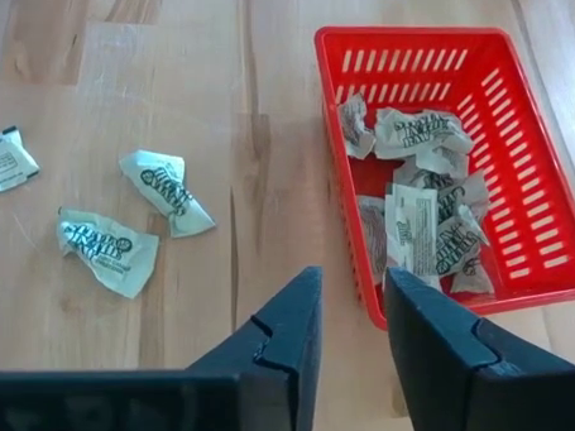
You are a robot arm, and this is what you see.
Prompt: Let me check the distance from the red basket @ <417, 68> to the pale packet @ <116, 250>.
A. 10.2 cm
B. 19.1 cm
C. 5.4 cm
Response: B. 19.1 cm

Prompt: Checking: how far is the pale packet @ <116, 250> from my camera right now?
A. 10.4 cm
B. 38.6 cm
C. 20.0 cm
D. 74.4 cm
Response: C. 20.0 cm

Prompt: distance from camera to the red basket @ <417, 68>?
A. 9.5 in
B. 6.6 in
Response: A. 9.5 in

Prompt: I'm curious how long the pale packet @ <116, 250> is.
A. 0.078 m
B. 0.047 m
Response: B. 0.047 m

